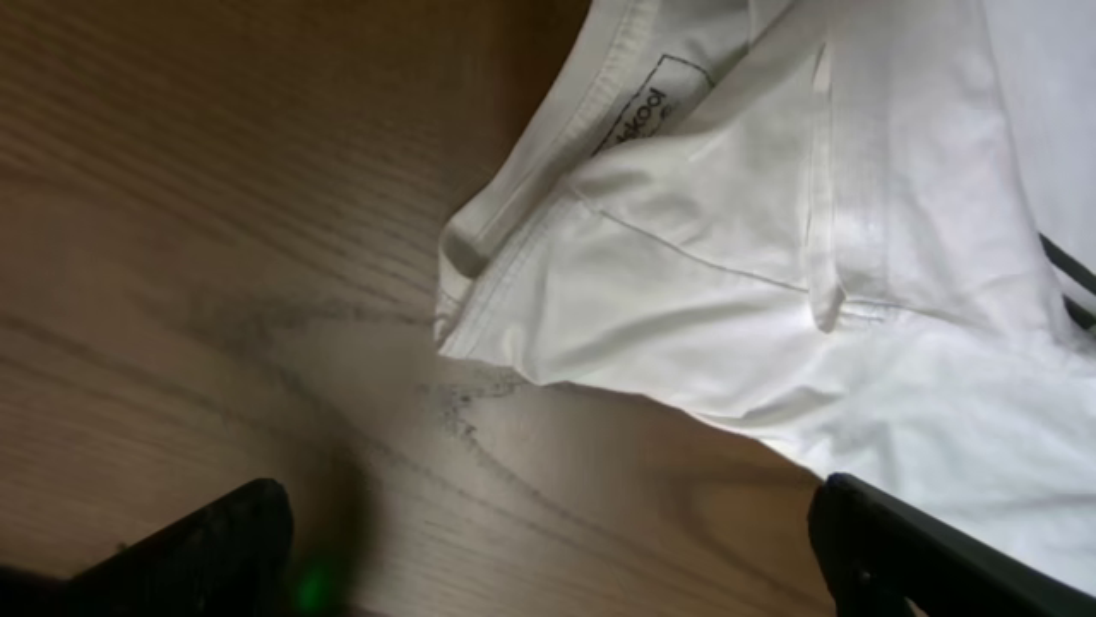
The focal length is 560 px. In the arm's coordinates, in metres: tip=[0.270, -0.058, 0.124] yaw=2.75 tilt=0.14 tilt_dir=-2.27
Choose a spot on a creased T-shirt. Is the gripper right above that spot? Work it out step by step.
Creased T-shirt: pixel (759, 263)
Where the gripper would land: (537, 304)
Offset right in the image ≈ 0.079 m
Offset up in the image ≈ 0.016 m
Image right, in the arm's axes = (cos(yaw), sin(yaw)) = (cos(2.75), sin(2.75)) = (-0.924, 0.382)
Image up, in the arm's axes = (-sin(yaw), cos(yaw)) = (-0.382, -0.924)
Move = offset right × image right + offset up × image up = 0.079 × (-0.924, 0.382) + 0.016 × (-0.382, -0.924) = (-0.079, 0.015) m
Target = tip + move = (0.270, -0.058) + (-0.079, 0.015) = (0.191, -0.043) m
Distance to move = √((-0.079)² + 0.015²) = 0.080 m
Lined up (within 0.02 m)? 0.080 ≥ 0.02, so no
